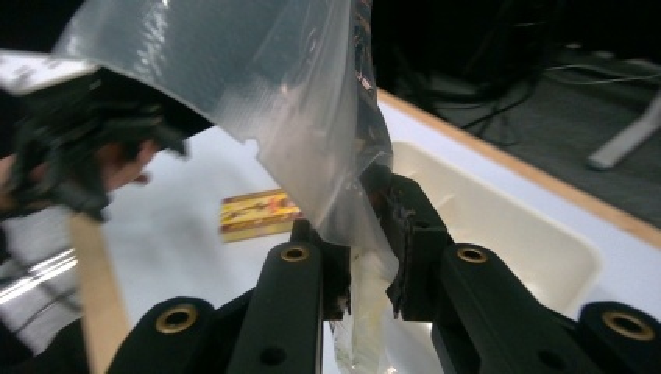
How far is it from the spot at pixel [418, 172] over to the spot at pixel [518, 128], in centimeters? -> About 132.5 centimetres
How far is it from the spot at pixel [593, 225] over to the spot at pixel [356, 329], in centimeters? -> About 42.0 centimetres
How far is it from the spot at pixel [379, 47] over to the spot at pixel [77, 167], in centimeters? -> About 150.1 centimetres
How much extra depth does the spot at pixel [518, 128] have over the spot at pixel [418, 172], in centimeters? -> About 108.3 centimetres
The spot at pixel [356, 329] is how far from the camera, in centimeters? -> About 9.9 centimetres
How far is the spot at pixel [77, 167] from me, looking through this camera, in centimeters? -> About 28.4 centimetres
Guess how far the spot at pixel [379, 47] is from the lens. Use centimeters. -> About 157.2 centimetres
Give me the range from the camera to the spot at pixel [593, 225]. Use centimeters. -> About 39.3 centimetres
